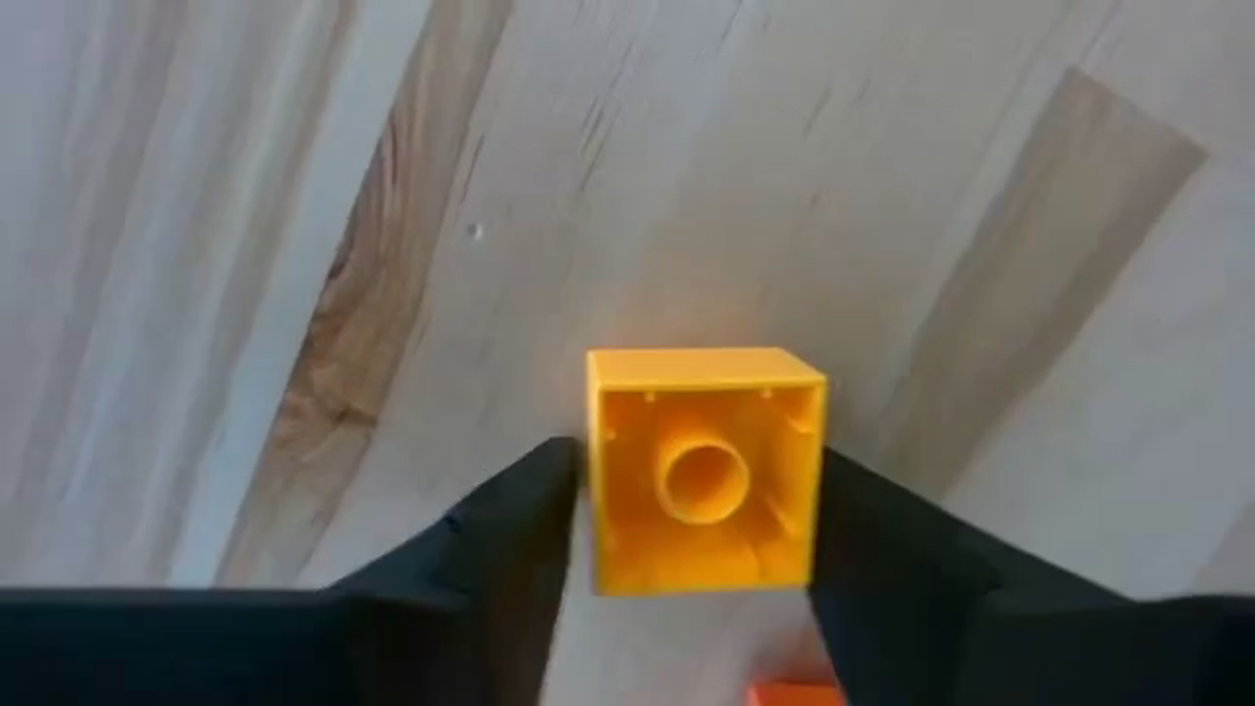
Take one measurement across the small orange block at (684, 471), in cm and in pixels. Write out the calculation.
Physical size ≈ 3.2 cm
Opposite edges: (591, 471), (818, 471)
Apparent size = 818 - 591 = 227 px
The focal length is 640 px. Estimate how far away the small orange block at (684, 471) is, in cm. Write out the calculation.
Distance from the camera = focal length × physical size / apparent size = 640 × 3.2 / 227 = 9.0 cm
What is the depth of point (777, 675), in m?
0.12
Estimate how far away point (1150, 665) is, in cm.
4.3
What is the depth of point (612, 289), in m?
0.10
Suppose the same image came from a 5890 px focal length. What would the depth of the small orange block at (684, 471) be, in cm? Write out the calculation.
Distance from the camera = focal length × physical size / apparent size = 5890 × 3.2 / 227 = 83.0 cm
